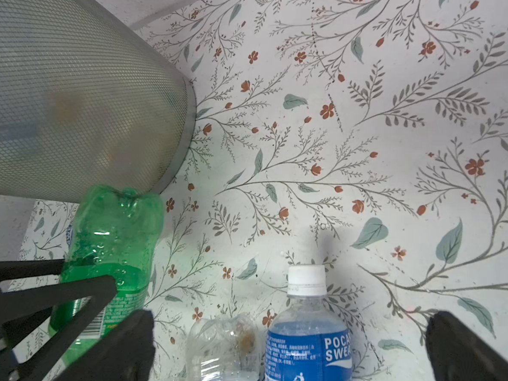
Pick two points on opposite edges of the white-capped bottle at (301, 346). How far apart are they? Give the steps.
Physical size ≈ 6.1 cm
Edges: (266, 346), (351, 346)
Size in the image = 351 - 266 = 85 px
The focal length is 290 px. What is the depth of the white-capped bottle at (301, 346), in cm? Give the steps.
Depth = focal length * physical size / size in the image = 290 * 6.1 / 85 = 20.8 cm
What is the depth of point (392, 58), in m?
0.288
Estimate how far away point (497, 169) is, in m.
0.221
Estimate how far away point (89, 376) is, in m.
0.066
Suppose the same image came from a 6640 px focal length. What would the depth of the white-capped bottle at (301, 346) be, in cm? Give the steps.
Depth = focal length * physical size / size in the image = 6640 * 6.1 / 85 = 476.5 cm
